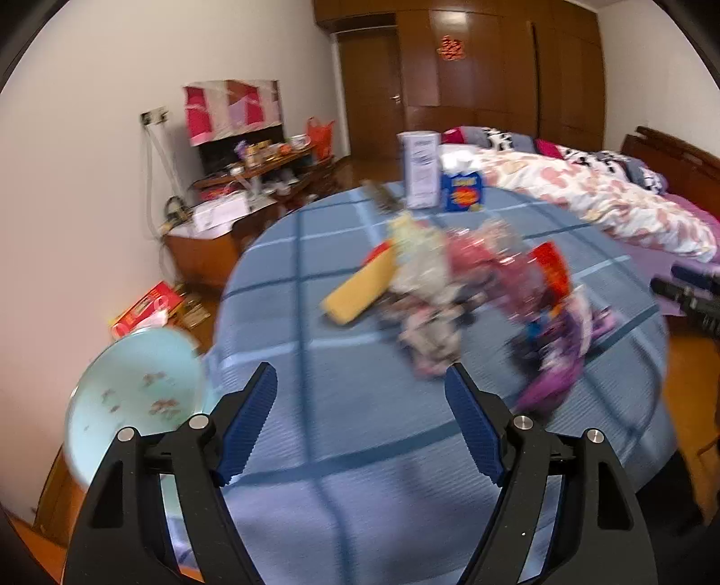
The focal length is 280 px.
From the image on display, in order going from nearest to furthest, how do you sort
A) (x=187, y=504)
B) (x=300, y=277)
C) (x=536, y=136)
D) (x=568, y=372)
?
(x=187, y=504) < (x=568, y=372) < (x=300, y=277) < (x=536, y=136)

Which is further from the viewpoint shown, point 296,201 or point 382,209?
point 296,201

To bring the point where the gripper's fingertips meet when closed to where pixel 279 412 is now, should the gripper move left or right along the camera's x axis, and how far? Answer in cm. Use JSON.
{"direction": "left", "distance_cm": 5.5}

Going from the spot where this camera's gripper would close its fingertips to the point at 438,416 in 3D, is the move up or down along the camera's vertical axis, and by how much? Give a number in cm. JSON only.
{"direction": "down", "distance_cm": 4.2}

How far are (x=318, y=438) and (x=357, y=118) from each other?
428.3cm

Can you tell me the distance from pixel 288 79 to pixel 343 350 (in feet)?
9.642

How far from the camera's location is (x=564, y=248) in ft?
1.038

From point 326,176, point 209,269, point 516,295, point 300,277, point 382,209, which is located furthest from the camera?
point 326,176

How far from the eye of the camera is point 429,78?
2443 millimetres

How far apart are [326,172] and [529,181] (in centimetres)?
168.7

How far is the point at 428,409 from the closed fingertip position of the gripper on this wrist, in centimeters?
6.9

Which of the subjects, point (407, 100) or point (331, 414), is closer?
point (331, 414)

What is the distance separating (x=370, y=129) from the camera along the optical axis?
11.589ft

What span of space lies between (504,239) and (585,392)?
199mm

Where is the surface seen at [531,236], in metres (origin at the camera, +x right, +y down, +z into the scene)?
(0.254, -0.090, 0.352)

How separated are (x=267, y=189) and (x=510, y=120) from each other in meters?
2.974

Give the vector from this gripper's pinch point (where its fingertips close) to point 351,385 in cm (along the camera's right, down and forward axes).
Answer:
(-0.7, 2.8, 5.8)

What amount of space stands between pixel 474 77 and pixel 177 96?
3028 millimetres

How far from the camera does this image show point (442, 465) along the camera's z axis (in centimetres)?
13.4

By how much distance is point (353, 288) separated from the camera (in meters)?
0.247

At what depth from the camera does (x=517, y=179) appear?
2.469 ft

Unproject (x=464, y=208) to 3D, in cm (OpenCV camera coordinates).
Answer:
(17.7, -15.1, 43.7)

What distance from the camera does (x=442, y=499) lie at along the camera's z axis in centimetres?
11.7

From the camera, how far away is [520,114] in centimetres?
237.6

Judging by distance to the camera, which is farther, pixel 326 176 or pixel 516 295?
pixel 326 176

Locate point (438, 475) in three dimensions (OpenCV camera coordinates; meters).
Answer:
(0.044, 0.101, 0.129)

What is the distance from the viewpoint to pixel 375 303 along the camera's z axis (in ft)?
0.859
